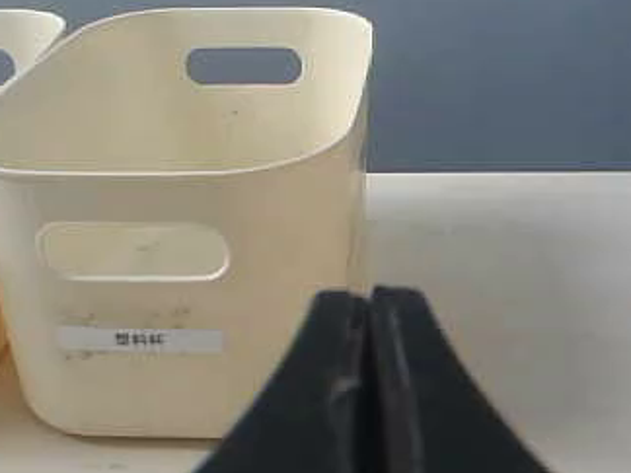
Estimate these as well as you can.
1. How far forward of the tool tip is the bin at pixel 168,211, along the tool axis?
24.5 cm
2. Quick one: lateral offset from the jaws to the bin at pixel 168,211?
left 7.9 cm
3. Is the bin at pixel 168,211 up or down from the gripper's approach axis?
down
